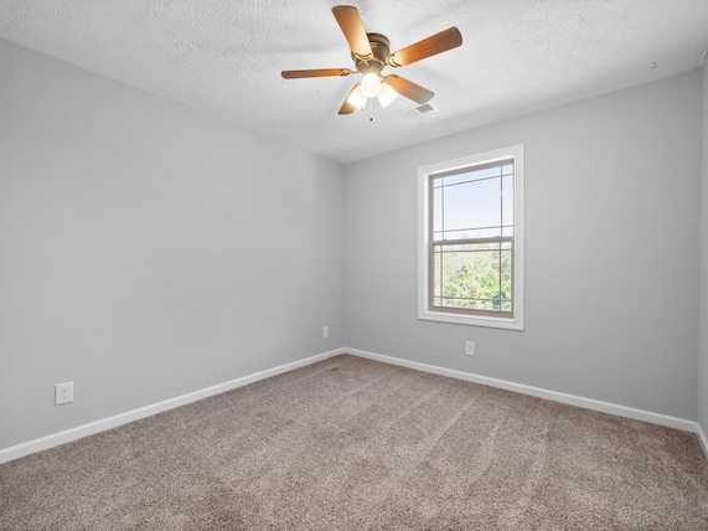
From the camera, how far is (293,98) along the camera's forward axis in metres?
2.80

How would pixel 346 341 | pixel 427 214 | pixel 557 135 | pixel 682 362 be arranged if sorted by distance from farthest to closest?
1. pixel 346 341
2. pixel 427 214
3. pixel 557 135
4. pixel 682 362

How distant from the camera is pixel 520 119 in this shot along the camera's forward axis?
10.3 feet

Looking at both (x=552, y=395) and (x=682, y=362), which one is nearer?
(x=682, y=362)

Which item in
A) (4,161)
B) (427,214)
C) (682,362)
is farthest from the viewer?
(427,214)

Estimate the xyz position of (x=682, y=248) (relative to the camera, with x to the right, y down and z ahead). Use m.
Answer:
(2.32, -0.12, 2.44)

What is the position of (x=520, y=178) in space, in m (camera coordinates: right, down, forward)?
(1.51, -0.79, 3.12)

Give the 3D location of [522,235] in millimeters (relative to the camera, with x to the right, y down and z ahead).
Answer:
(1533, -276, 3128)

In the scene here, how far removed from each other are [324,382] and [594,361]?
235 cm

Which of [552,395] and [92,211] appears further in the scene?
[552,395]

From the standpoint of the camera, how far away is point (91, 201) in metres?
2.39

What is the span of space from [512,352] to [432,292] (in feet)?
3.37

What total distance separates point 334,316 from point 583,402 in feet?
8.82

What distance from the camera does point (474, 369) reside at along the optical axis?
11.2 feet

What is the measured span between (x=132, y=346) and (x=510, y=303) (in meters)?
3.30

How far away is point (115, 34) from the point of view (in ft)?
6.71

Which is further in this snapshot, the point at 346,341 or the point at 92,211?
the point at 346,341

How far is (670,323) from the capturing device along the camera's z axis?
97.6 inches

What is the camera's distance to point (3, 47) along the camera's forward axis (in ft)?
6.71

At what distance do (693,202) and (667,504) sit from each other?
1.94 meters

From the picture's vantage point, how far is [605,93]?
8.91 feet

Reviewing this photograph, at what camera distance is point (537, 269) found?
10.1 ft

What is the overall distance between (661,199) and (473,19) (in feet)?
6.19
